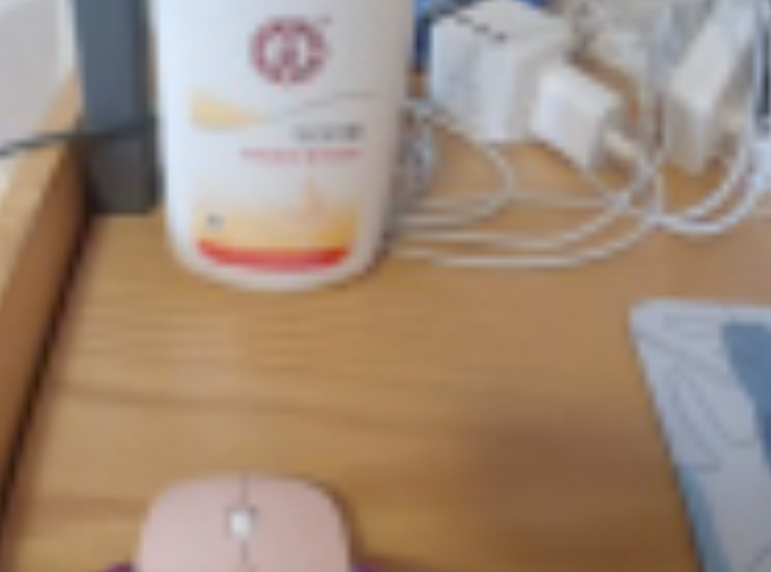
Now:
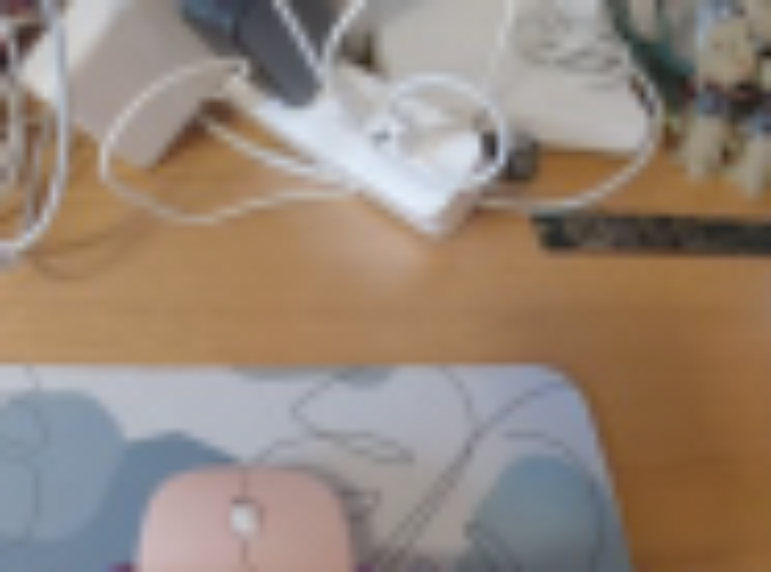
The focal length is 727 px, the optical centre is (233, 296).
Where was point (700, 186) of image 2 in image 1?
out of view
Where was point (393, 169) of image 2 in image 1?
out of view
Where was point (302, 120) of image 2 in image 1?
out of view
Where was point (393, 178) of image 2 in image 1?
out of view
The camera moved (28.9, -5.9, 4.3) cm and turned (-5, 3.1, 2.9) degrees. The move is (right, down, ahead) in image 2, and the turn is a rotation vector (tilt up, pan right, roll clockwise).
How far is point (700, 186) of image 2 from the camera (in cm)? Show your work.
In image 1: out of view, so can't triangulate
Depth by eye ≈ 33.2 cm
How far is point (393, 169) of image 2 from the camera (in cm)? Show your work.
In image 1: out of view, so can't triangulate
Depth by eye ≈ 28.4 cm
